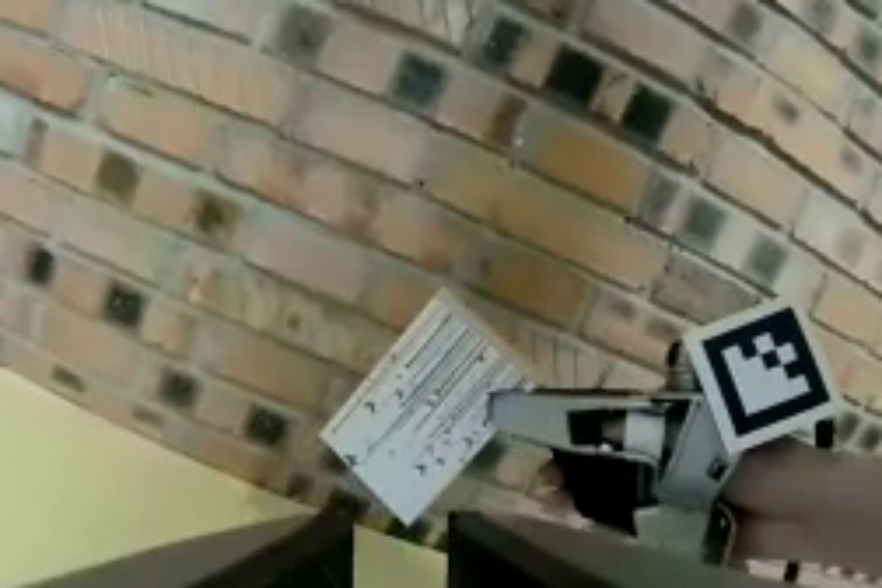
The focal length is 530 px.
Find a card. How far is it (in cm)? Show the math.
Pixel: (425, 407)
Opposite edges: (361, 482), (493, 333)
Apparent span = √((493 - 361)² + (482 - 333)²) = 199 px
True span ≈ 13.9 cm
Distance from the camera = focal length · true span / apparent span = 530 · 13.9 / 199 = 37.0 cm
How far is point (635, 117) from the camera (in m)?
0.435
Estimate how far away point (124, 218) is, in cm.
46.7
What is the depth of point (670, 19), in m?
0.411
